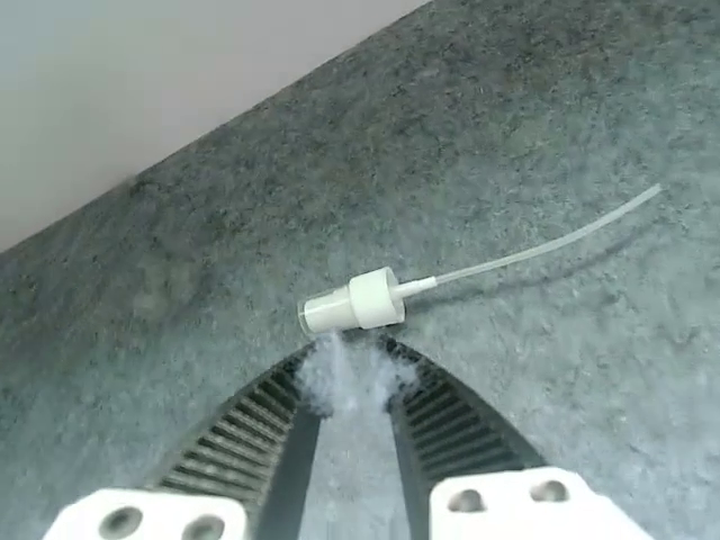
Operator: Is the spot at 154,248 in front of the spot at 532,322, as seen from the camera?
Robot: no
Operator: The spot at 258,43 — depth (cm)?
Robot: 27.7 centimetres
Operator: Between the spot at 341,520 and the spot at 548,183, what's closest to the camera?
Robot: the spot at 341,520
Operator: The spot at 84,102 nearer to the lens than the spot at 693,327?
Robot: no
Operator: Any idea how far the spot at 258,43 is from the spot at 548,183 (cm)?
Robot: 17.1 centimetres
